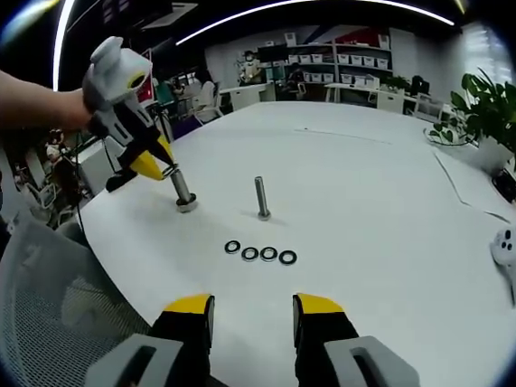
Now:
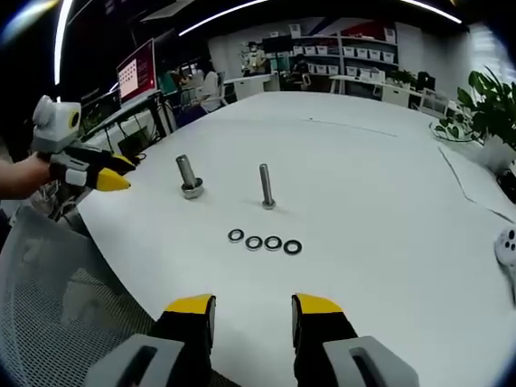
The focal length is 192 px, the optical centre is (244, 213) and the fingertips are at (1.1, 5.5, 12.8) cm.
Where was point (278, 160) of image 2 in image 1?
[273, 171]
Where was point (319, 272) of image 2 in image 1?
[314, 280]
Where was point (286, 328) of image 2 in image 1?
[287, 332]
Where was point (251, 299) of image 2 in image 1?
[249, 307]
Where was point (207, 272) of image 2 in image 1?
[204, 282]
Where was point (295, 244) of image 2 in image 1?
[290, 254]
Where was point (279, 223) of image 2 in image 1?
[275, 234]
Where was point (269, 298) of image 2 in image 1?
[267, 306]
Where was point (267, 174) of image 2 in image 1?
[263, 186]
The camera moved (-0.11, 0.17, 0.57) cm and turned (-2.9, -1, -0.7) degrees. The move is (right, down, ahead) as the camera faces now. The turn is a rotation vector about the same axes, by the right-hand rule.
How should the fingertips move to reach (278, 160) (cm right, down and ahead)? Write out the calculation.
Match in image 1: (273, 171)
Lens distortion: small
With the camera's turn undone = (273, 171) rotated by (2.9, 1, 0.7) degrees = (277, 161)
Parallax in x = 277 - 278 = -1 px, too small to triangulate
Estimated depth ≈ 33.4 cm
Right of the camera ≈ 6.1 cm
Down from the camera ≈ -9.6 cm
From the fingertips = (right, down, depth) - fingertips = (6.1, -9.6, 33.4) - (1.1, 5.5, 12.8) = (5.0, -15.1, 20.6) cm
Between the fingers? no
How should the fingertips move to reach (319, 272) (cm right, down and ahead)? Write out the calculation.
Match in image 1: (314, 280)
Lens distortion: small
With the camera's turn undone = (314, 280) rotated by (2.9, 1, 0.7) degrees = (316, 271)
Parallax in x = 316 - 319 = -3 px, too small to triangulate
Estimated depth ≈ 16.7 cm
Right of the camera ≈ 7.1 cm
Down from the camera ≈ 5.7 cm
From the fingertips = (right, down, depth) - fingertips = (7.1, 5.7, 16.7) - (1.1, 5.5, 12.8) = (6.0, 0.2, 3.9) cm
Between the fingers? no
